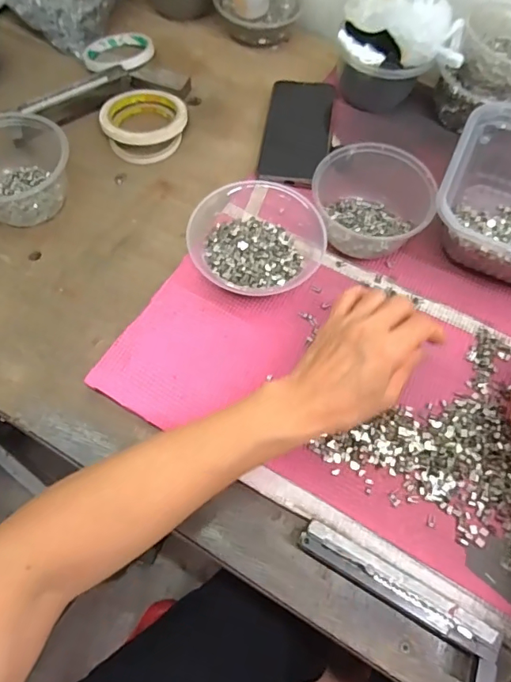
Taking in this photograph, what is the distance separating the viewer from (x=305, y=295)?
1.557ft

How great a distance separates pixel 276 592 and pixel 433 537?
0.129 metres

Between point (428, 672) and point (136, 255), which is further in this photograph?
point (136, 255)

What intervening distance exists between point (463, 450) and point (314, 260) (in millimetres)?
206

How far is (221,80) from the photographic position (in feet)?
2.024

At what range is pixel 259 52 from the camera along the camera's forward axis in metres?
0.644

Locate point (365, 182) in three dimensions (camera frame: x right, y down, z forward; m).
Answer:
(0.117, -0.169, 0.525)

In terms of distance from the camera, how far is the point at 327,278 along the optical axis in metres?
0.487

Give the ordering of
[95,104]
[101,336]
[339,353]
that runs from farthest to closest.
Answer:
[95,104] > [101,336] > [339,353]

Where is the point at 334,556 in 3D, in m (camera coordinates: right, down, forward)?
(0.058, 0.157, 0.359)

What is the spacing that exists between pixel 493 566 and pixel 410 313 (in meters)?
0.204

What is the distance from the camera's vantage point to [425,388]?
0.442 metres

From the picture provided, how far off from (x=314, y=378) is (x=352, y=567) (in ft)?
0.459

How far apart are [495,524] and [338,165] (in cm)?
37.0

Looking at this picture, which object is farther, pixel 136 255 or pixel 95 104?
pixel 95 104

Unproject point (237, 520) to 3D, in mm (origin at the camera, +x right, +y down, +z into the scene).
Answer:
(-14, 144, 395)

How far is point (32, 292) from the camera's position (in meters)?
0.479

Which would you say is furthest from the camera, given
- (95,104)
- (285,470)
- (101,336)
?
(95,104)

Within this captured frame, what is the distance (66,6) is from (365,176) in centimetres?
42.3

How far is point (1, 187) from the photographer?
1.714 ft

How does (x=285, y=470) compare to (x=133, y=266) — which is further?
(x=133, y=266)

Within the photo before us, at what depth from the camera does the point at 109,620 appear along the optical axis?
0.965 m

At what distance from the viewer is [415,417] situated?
1.397 feet
